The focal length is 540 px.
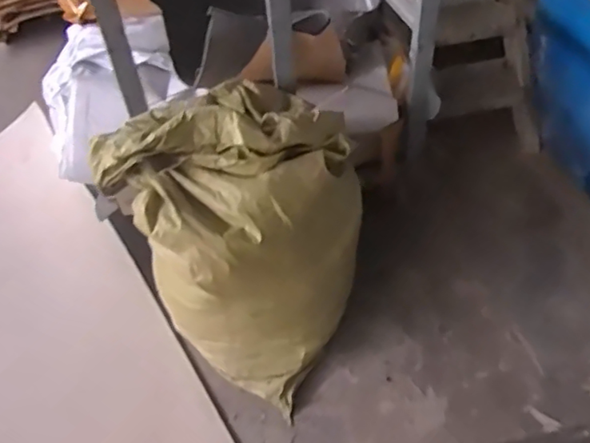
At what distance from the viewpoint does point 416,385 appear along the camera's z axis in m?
1.627

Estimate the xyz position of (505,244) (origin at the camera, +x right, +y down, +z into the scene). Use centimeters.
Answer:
(76.9, 8.3, 198.9)

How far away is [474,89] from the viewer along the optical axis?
7.723 feet

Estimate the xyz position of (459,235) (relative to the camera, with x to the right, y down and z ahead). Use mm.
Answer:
(600, 51, 1989)

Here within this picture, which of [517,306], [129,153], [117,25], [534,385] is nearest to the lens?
[129,153]

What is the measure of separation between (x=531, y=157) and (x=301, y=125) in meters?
1.379

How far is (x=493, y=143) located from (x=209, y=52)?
53.48 inches

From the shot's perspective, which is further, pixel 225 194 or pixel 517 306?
pixel 517 306

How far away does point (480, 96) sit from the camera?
235.4cm

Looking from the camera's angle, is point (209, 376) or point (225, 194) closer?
point (225, 194)

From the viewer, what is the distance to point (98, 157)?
1.340 m

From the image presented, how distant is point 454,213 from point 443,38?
2.281 ft

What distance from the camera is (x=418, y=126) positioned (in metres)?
1.883

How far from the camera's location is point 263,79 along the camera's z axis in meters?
1.642

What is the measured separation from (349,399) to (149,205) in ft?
2.672

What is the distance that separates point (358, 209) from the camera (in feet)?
4.769

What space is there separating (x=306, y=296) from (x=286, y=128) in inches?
17.36

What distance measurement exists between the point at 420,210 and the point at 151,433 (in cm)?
117.8

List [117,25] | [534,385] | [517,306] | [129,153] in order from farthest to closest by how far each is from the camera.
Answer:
[517,306] > [534,385] > [117,25] > [129,153]

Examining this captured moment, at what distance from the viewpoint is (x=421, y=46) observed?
5.292 feet

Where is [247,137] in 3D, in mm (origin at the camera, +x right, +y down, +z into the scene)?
(-114, -202, 1306)

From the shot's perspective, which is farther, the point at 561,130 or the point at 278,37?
the point at 561,130

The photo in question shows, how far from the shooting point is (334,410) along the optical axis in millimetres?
1585
